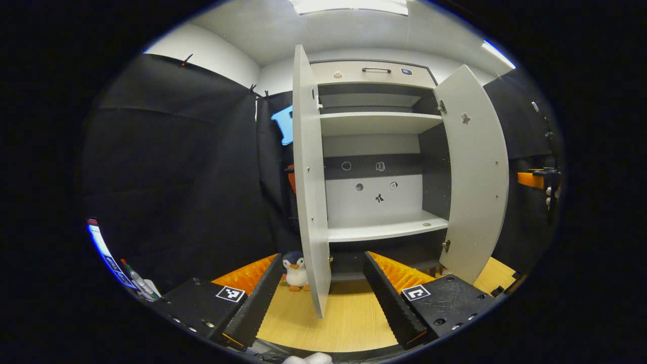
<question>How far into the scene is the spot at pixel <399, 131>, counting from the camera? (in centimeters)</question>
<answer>The camera is separated from the spot at pixel <399, 131> by 66.3 centimeters.</answer>
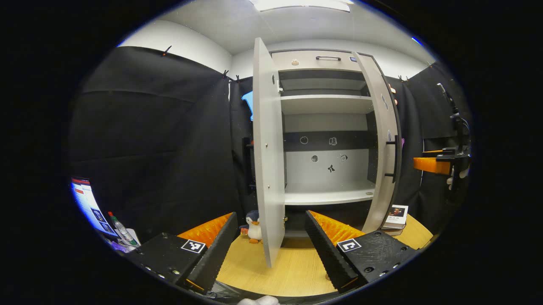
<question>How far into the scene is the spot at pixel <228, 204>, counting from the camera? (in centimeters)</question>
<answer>The camera is separated from the spot at pixel <228, 204> by 113.3 centimeters.</answer>
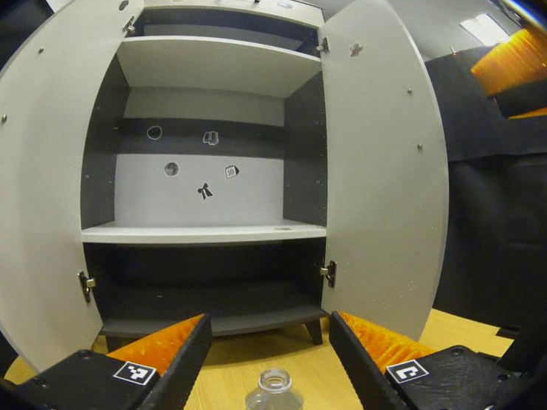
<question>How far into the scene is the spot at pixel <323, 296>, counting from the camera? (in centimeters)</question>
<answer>The camera is separated from the spot at pixel <323, 296> by 48.1 centimeters.</answer>
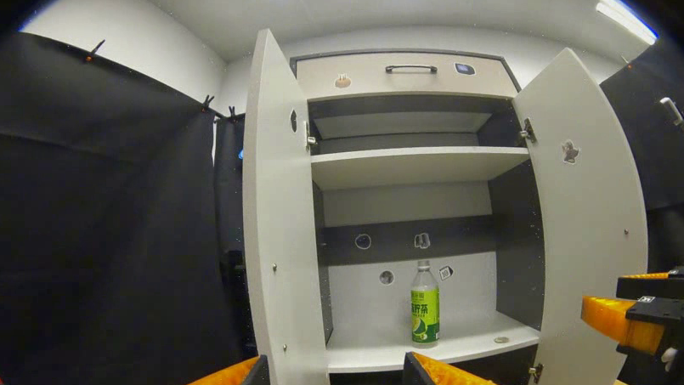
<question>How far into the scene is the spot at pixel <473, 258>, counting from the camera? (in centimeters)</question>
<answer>The camera is separated from the spot at pixel <473, 258> by 69.7 centimeters.</answer>
